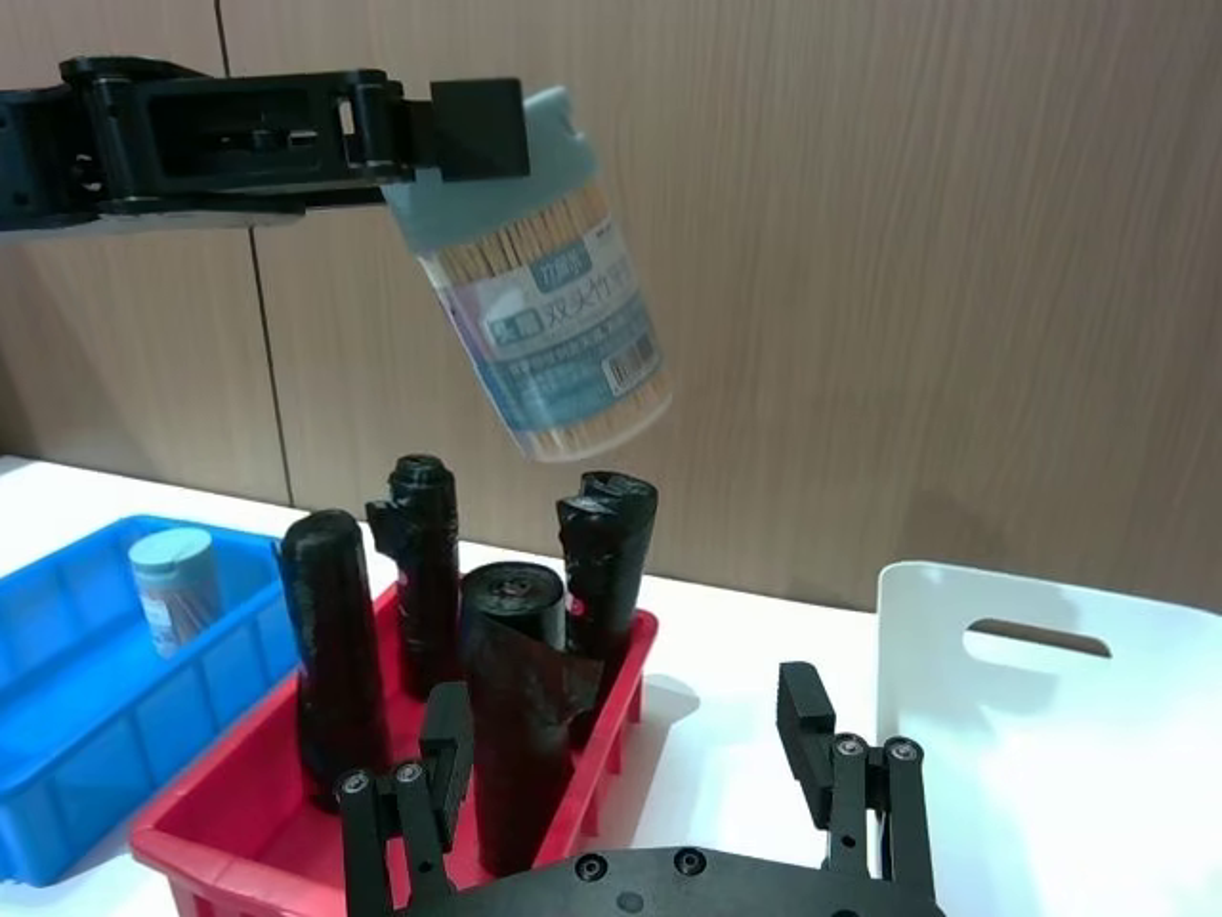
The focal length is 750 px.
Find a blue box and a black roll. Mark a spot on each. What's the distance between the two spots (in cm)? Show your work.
Blue box: at (104, 717), depth ~ 37.3 cm
Black roll: at (340, 717), depth ~ 38.3 cm
Gap across the image ~ 11.6 cm
Depth gap = 38.3 - 37.3 = 1.0 cm
Straight-line distance = sqrt(gap across the image**2 + depth gap**2) = sqrt(11.6**2 + 1.0**2) = 11.6 cm
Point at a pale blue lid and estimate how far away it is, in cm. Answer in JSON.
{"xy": [440, 214], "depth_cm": 16.3}
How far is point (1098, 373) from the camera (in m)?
0.498
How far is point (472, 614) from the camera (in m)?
0.316
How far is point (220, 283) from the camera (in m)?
0.682
